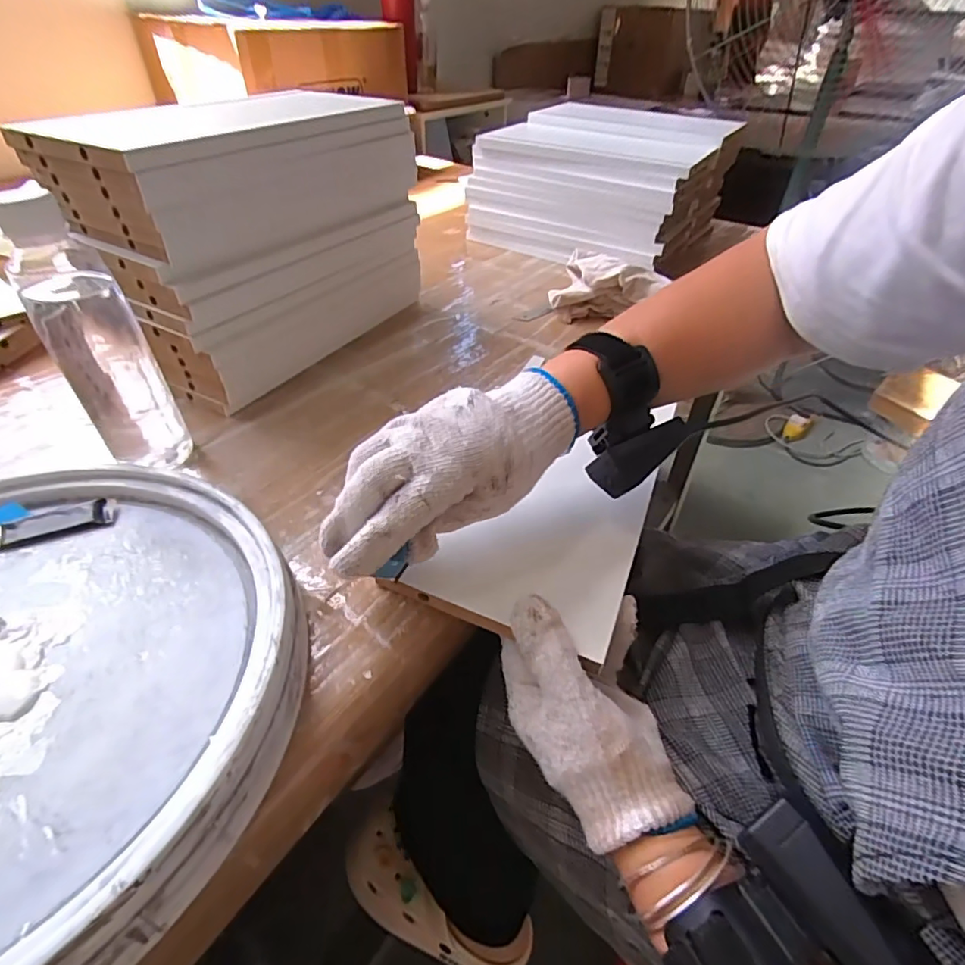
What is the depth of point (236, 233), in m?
0.453
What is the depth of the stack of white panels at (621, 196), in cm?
81.9
